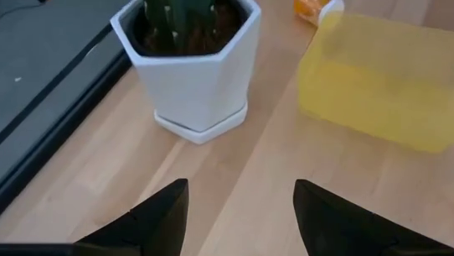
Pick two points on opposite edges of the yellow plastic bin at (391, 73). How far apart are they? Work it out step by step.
Real size ≈ 14.3 cm
Edge pixels: (383, 138), (403, 24)
Size in pixels = √((403 − 383)² + (138 − 24)²) = 116 px
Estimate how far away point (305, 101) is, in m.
0.34
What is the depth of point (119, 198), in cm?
32.2
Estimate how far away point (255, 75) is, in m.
0.40
